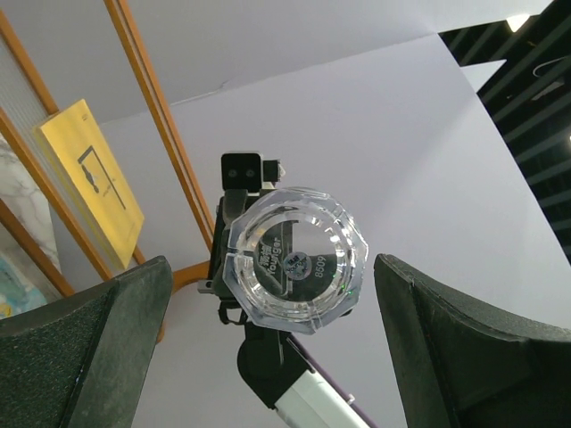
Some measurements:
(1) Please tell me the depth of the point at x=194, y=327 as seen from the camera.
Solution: From the viewpoint of this photo, the point at x=194, y=327 is 66.7 centimeters away.
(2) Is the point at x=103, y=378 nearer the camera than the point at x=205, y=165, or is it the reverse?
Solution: In the comparison between the point at x=103, y=378 and the point at x=205, y=165, the closer to the camera is the point at x=103, y=378.
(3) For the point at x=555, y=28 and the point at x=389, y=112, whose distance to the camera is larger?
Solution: As for the point at x=555, y=28 and the point at x=389, y=112, the farther away is the point at x=555, y=28.
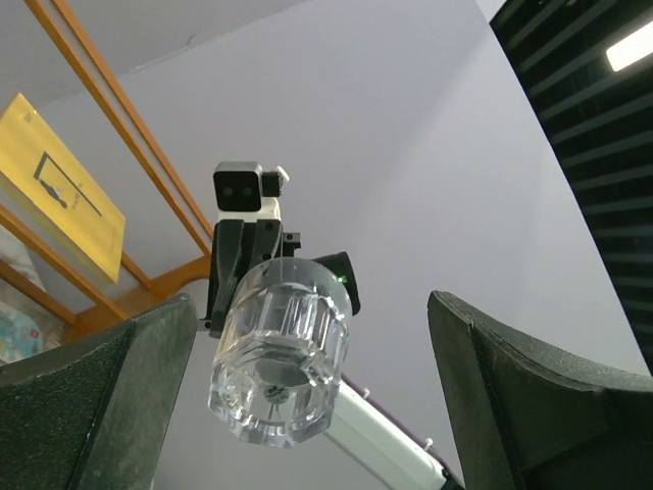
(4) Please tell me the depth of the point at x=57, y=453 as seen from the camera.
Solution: From the viewpoint of this photo, the point at x=57, y=453 is 7.3 centimeters away.
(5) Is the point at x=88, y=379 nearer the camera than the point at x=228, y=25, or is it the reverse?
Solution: In the comparison between the point at x=88, y=379 and the point at x=228, y=25, the closer to the camera is the point at x=88, y=379.
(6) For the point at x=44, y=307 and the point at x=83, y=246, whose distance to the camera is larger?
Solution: As for the point at x=44, y=307 and the point at x=83, y=246, the farther away is the point at x=44, y=307.
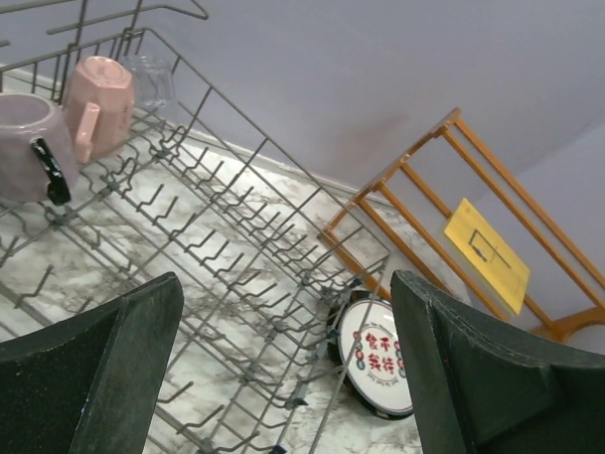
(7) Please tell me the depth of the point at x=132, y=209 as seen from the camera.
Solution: From the viewpoint of this photo, the point at x=132, y=209 is 57.5 centimeters away.
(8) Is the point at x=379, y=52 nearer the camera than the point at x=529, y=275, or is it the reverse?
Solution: In the comparison between the point at x=379, y=52 and the point at x=529, y=275, the closer to the camera is the point at x=379, y=52.
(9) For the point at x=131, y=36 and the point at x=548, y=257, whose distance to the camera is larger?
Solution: As for the point at x=131, y=36 and the point at x=548, y=257, the farther away is the point at x=548, y=257.
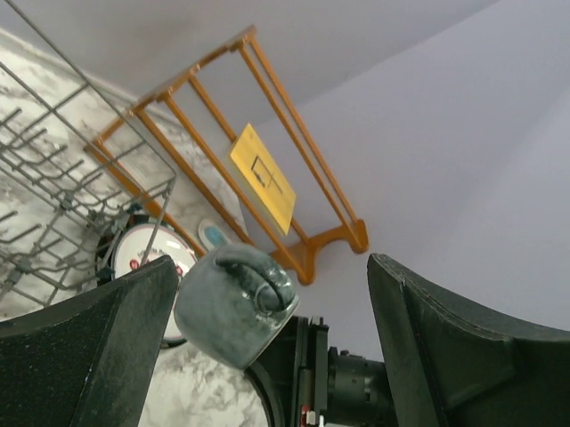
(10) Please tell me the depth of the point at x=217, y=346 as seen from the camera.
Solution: From the viewpoint of this photo, the point at x=217, y=346 is 26.6 centimeters away.
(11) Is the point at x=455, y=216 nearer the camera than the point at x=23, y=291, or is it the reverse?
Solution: In the comparison between the point at x=455, y=216 and the point at x=23, y=291, the closer to the camera is the point at x=23, y=291.
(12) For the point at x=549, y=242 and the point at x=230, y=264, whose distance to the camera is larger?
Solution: As for the point at x=549, y=242 and the point at x=230, y=264, the farther away is the point at x=549, y=242.
